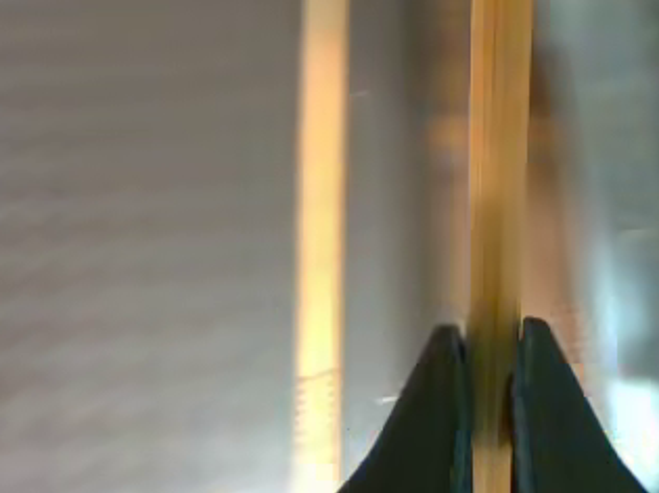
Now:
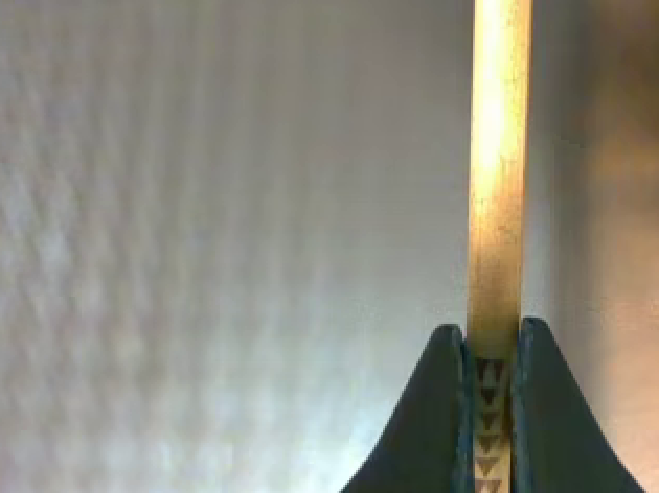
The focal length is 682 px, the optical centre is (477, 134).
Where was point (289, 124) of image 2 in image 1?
[133, 121]
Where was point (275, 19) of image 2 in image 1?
[111, 16]
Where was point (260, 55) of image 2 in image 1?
[98, 53]
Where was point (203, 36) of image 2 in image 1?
[36, 37]
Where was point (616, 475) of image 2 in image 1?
on the gripper
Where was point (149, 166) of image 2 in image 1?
out of view
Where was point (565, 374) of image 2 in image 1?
on the gripper
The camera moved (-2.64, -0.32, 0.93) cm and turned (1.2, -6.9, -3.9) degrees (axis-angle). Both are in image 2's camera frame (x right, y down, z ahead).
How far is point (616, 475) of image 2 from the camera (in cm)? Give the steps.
Same point in image 1: it moves with the camera, so can't triangulate
Estimated depth: about 5.6 cm
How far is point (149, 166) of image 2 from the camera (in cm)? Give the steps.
Same point in image 1: out of view, so can't triangulate
Estimated depth: about 26.5 cm
